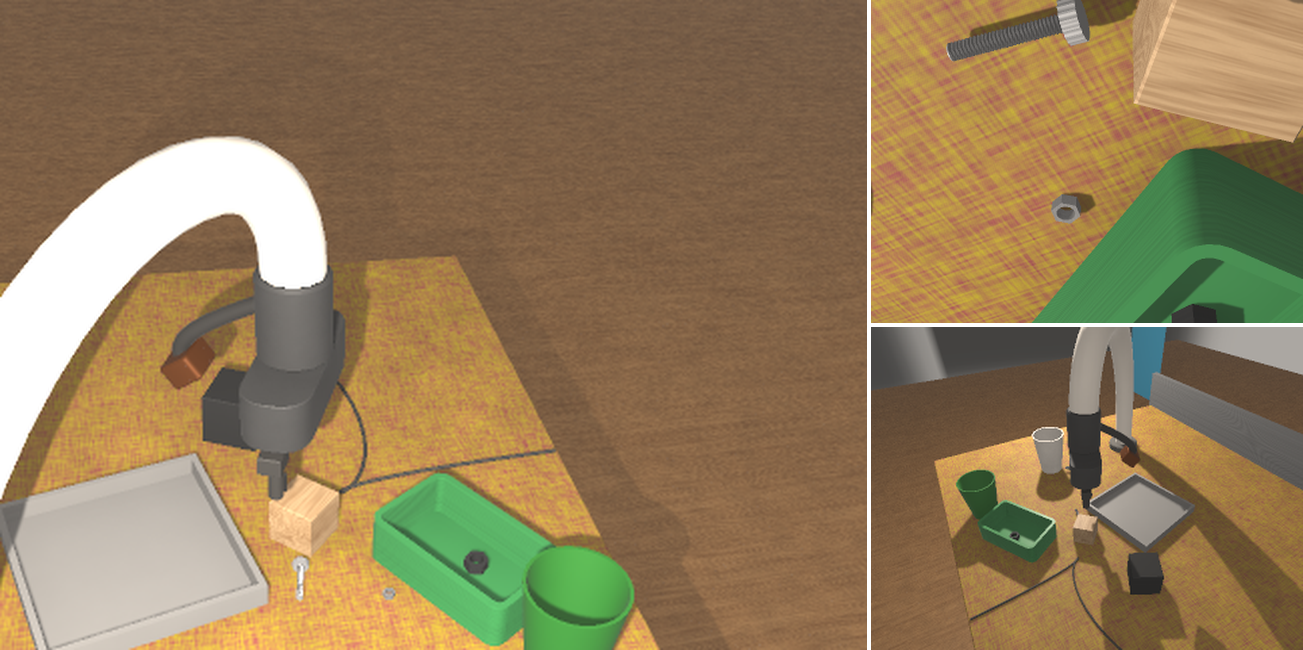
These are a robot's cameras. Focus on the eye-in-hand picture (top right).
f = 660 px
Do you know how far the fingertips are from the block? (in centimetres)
Distance from the claw tips to the block is estimated at 7.8 centimeters.

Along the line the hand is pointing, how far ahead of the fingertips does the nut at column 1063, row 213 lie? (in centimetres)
The nut at column 1063, row 213 lies ahead of the gripper tips, along the gripper axis, by 11.9 centimeters.

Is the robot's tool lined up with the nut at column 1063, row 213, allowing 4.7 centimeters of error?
no

